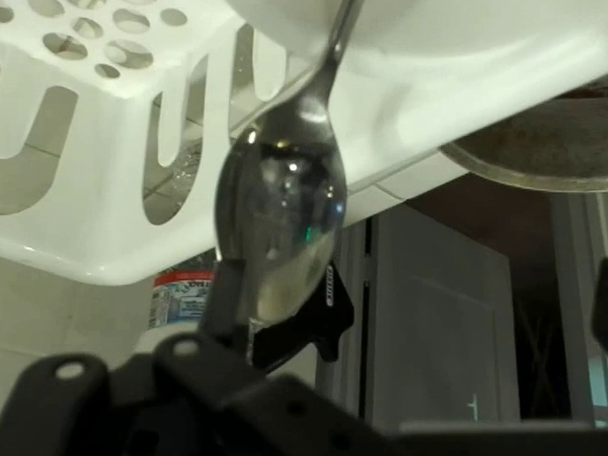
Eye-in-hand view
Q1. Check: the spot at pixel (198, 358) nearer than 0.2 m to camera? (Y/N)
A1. Y

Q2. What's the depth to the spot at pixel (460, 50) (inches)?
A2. 7.2

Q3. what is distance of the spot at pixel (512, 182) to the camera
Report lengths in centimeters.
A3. 33.6

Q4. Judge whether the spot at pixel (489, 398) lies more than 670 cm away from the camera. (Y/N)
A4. N

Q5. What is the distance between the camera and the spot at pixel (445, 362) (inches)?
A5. 105.5

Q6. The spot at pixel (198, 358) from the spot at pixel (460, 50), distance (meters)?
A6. 0.119

